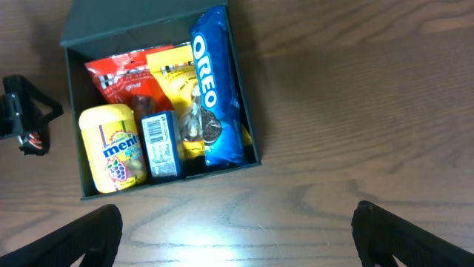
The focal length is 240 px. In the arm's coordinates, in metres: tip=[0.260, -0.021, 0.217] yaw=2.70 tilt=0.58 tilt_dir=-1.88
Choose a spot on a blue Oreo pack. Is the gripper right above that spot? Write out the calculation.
Blue Oreo pack: at (219, 96)
Where the gripper would land: (250, 183)
Gap right in the image ≈ -0.028 m
Gap up in the image ≈ 0.092 m
Image right, in the arm's axes = (cos(yaw), sin(yaw)) = (cos(2.70), sin(2.70)) = (-0.904, 0.427)
Image up, in the arm's axes = (-sin(yaw), cos(yaw)) = (-0.427, -0.904)
Move = gap right × image right + gap up × image up = -0.028 × (-0.904, 0.427) + 0.092 × (-0.427, -0.904) = (-0.014, -0.095) m
Target = tip + move = (0.260, -0.021) + (-0.014, -0.095) = (0.246, -0.116) m
Distance to move = √((-0.014)² + (-0.095)²) = 0.096 m
Lined up (within 0.02 m)? 0.096 ≥ 0.02, so no
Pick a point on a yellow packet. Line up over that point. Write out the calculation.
Yellow packet: at (170, 62)
Where the gripper would land: (250, 183)
Gap right in the image ≈ -0.097 m
Gap up in the image ≈ 0.149 m
Image right, in the arm's axes = (cos(yaw), sin(yaw)) = (cos(2.70), sin(2.70)) = (-0.904, 0.427)
Image up, in the arm's axes = (-sin(yaw), cos(yaw)) = (-0.427, -0.904)
Move = gap right × image right + gap up × image up = -0.097 × (-0.904, 0.427) + 0.149 × (-0.427, -0.904) = (0.024, -0.176) m
Target = tip + move = (0.260, -0.021) + (0.024, -0.176) = (0.284, -0.197) m
Distance to move = √(0.024² + (-0.176)²) = 0.178 m
Already lined up (within 0.02 m)? 0.178 ≥ 0.02, so no
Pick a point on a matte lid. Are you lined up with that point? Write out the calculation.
Matte lid: at (101, 18)
Where the gripper would land: (250, 183)
Gap right in the image ≈ -0.171 m
Gap up in the image ≈ 0.193 m
Image right, in the arm's axes = (cos(yaw), sin(yaw)) = (cos(2.70), sin(2.70)) = (-0.904, 0.427)
Image up, in the arm's axes = (-sin(yaw), cos(yaw)) = (-0.427, -0.904)
Move = gap right × image right + gap up × image up = -0.171 × (-0.904, 0.427) + 0.193 × (-0.427, -0.904) = (0.072, -0.247) m
Target = tip + move = (0.260, -0.021) + (0.072, -0.247) = (0.332, -0.268) m
Distance to move = √(0.072² + (-0.247)²) = 0.257 m
Lined up (within 0.02 m)? 0.257 ≥ 0.02, so no
